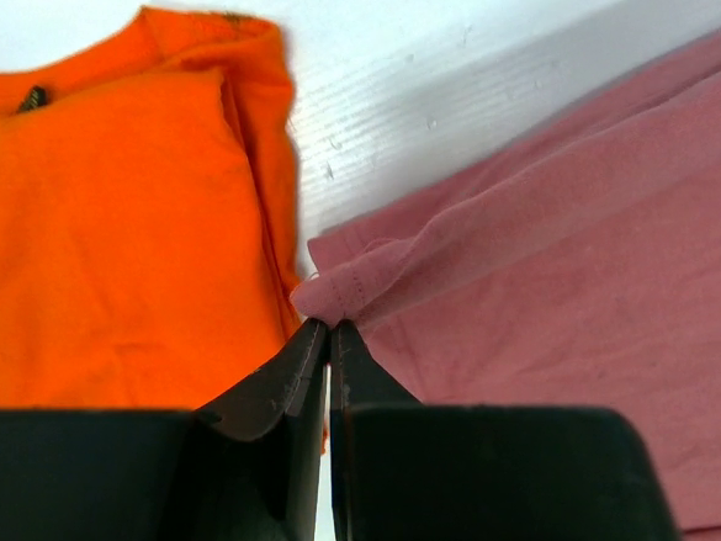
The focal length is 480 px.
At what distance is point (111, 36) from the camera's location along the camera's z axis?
0.216 meters

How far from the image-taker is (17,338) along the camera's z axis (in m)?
0.250

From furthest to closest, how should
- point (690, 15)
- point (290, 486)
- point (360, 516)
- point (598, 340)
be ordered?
point (598, 340) → point (690, 15) → point (290, 486) → point (360, 516)

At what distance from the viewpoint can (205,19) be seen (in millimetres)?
203

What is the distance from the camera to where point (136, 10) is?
0.213 m

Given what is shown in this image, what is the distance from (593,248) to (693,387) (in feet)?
0.305

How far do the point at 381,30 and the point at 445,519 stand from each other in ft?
0.697

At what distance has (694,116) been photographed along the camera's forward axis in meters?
0.184

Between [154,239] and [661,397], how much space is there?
0.839 feet

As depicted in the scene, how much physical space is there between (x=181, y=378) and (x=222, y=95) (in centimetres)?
14.0

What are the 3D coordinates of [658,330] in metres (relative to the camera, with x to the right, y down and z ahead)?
(0.142, 0.029, 0.230)

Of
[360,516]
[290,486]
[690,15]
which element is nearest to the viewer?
[360,516]

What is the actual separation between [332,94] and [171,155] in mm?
75

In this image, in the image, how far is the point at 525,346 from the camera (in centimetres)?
23.0

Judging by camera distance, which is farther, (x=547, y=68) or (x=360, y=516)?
(x=547, y=68)

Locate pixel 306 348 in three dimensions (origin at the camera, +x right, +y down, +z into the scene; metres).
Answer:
(-0.013, 0.018, 0.114)

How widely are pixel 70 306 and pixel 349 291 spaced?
17.3cm

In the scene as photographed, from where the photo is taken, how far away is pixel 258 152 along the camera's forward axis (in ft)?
0.683

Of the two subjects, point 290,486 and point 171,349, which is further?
point 171,349

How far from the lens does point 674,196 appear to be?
0.662ft

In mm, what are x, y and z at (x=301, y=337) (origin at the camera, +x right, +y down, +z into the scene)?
(-15, 17, 124)

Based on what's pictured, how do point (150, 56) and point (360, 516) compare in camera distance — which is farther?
point (150, 56)

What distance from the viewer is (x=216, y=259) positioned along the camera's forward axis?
0.214 metres
